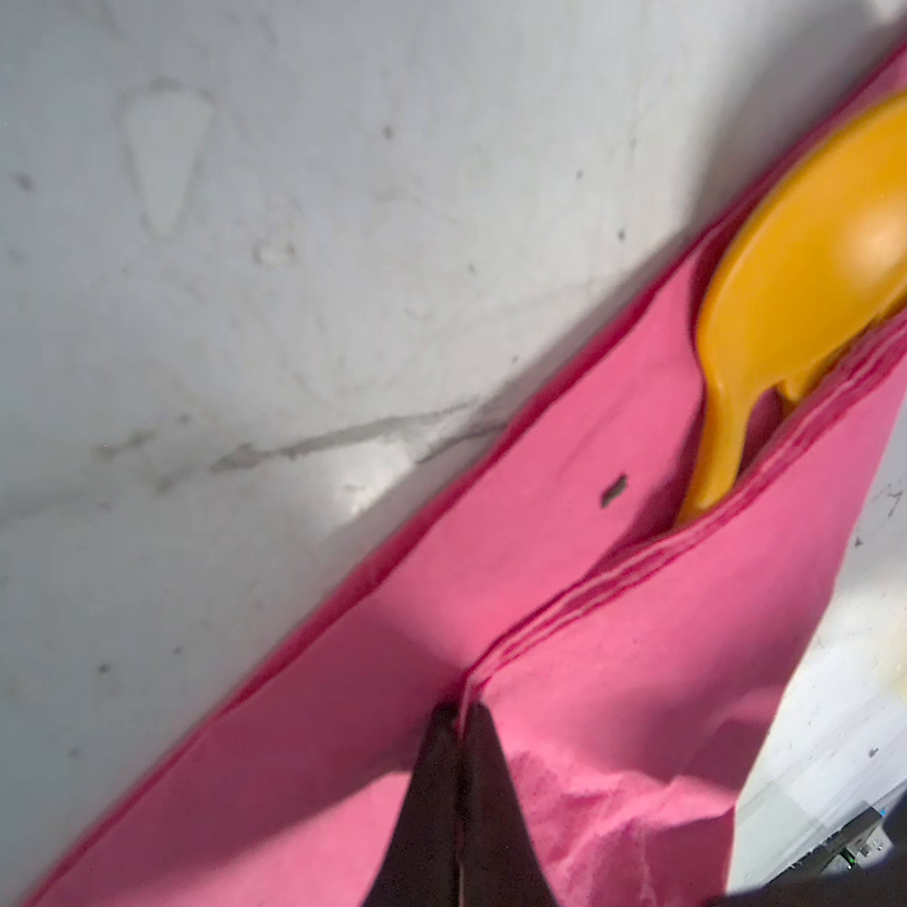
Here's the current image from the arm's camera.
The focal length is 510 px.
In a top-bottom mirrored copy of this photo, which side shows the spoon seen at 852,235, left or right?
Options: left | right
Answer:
right
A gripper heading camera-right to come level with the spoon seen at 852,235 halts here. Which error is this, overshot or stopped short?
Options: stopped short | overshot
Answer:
stopped short
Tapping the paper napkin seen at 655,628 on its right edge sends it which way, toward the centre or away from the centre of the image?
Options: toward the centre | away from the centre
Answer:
toward the centre
